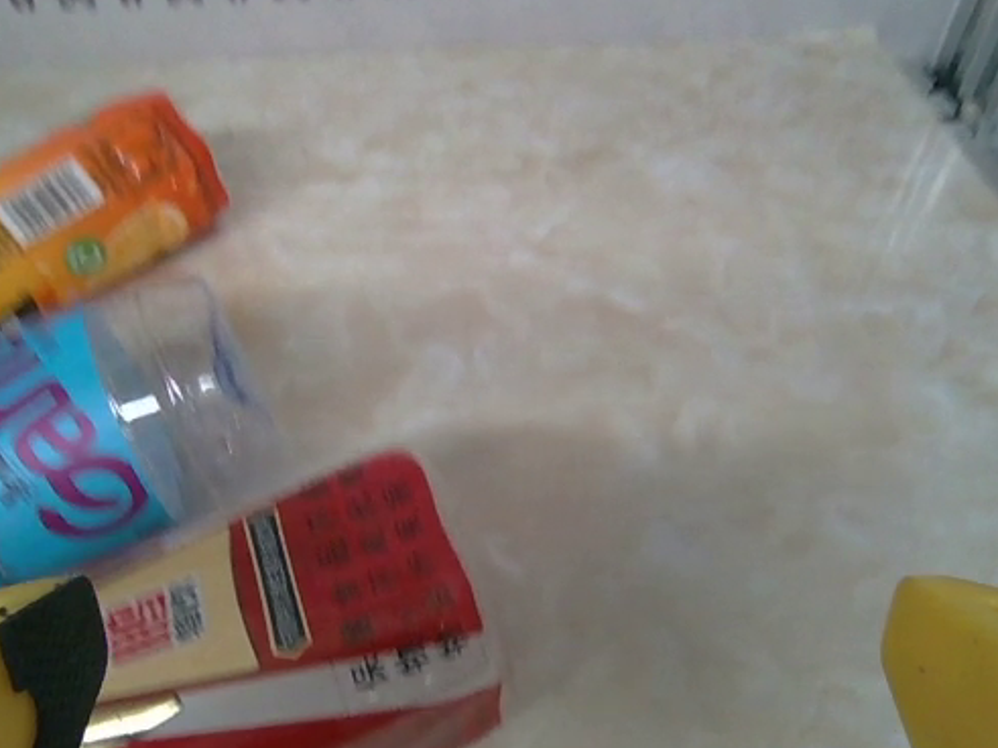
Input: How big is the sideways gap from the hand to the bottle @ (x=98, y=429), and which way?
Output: Estimate: 10.1 cm to the left.
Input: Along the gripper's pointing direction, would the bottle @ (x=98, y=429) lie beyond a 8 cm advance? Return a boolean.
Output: True
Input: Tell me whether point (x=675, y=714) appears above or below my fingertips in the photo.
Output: In the photo, point (x=675, y=714) is below the fingertips.
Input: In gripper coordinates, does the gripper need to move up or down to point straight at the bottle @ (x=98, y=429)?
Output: You'd move down.
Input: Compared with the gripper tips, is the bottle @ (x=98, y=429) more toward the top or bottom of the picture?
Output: The bottle @ (x=98, y=429) is nearer the top of the picture than the gripper tips.
